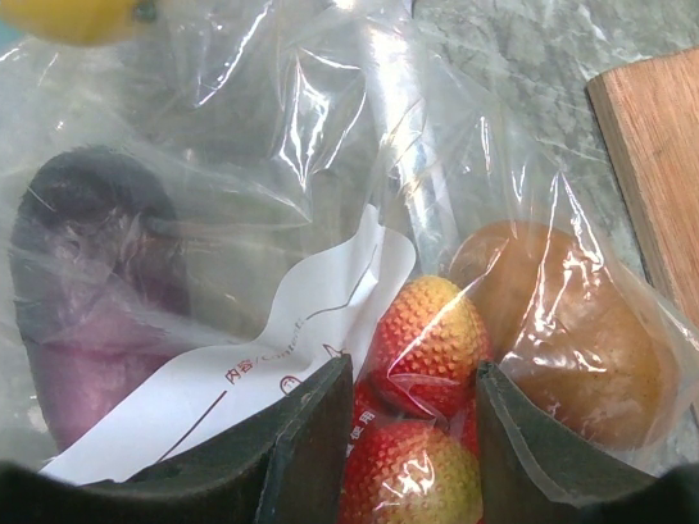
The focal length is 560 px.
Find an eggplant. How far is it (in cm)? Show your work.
Pixel: (99, 272)
Opposite edges: (15, 306), (186, 285)
Apparent size = √((186 - 15)² + (306 - 285)²) = 172 px
Physical size ≈ 5.9 cm
Distance from the camera = focal length × physical size / apparent size = 560 × 5.9 / 172 = 19.2 cm
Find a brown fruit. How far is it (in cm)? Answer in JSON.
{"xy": [579, 338], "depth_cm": 17.9}
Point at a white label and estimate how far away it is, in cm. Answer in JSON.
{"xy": [219, 383], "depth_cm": 13.7}
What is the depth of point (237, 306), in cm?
20.3
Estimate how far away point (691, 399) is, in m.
0.239
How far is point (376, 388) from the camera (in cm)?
14.5
